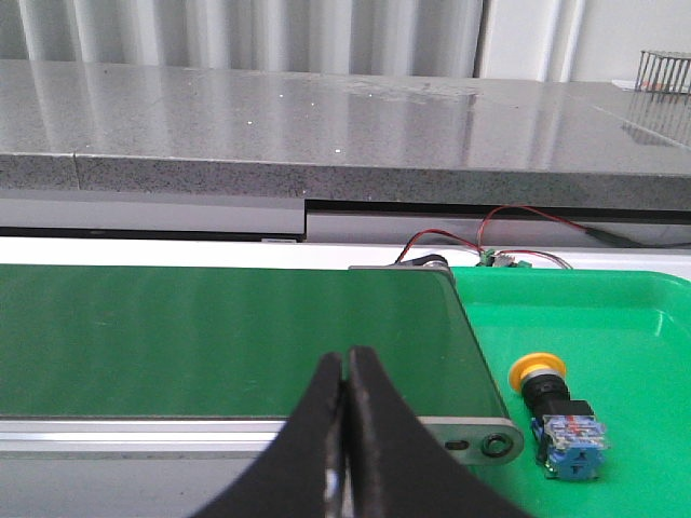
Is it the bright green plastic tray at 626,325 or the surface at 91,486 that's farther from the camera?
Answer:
The bright green plastic tray at 626,325
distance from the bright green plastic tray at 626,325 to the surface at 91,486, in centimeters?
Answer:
39.4cm
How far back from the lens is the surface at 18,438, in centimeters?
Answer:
25.0cm
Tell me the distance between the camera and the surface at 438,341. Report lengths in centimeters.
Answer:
30.9cm
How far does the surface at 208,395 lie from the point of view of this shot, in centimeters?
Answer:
26.4cm
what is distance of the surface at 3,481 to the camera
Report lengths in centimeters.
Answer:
26.8cm
